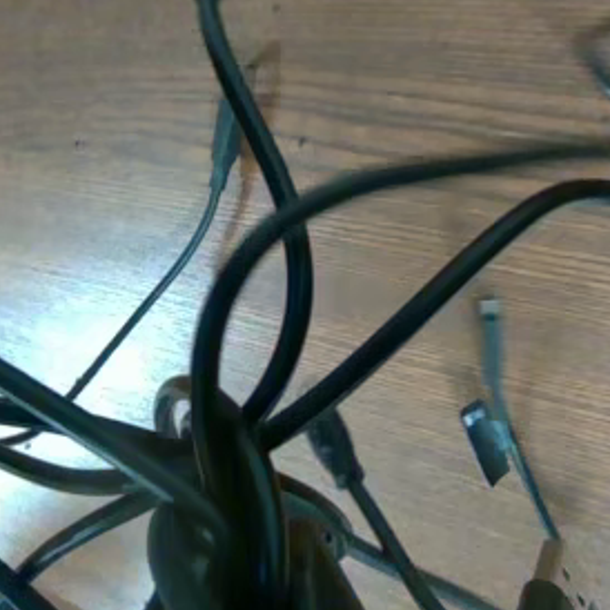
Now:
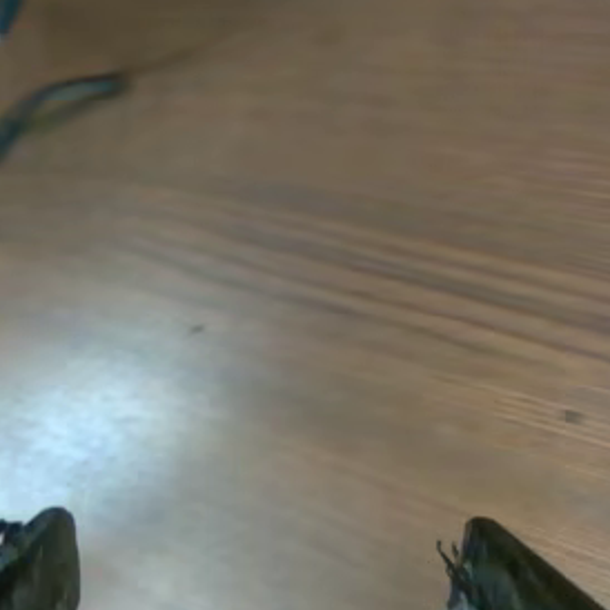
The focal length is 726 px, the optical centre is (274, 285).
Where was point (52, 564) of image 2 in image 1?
on the gripper
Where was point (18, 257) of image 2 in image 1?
[60, 167]
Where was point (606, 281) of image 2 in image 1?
out of view
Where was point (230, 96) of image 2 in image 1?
out of view
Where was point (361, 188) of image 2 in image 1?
[515, 37]
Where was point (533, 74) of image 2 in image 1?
out of view
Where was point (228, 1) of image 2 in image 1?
out of view
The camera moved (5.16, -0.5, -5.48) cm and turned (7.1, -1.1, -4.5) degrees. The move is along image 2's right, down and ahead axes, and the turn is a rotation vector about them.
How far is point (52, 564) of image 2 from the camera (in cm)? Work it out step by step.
Same point in image 1: it moves with the camera, so can't triangulate
Estimated depth ≈ 8.3 cm
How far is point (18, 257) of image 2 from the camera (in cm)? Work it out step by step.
Same point in image 1: (60, 167)
Lens distortion: small
With the camera's turn undone = (60, 167) rotated by (-7.1, 1.1, 4.5) degrees = (84, 243)
Parallax in x = 84 − 18 = 66 px
Pixels from centre = 84 − 274 = -190 px
Depth = (focal length × move right − pixels from centre × move ahead) / parallax = (726 × 5.16 − (-190) × (-5.48)) / 66 = (3746.16 − 1041.2) / 66 = 2704.96 / 66 = 41.0 cm
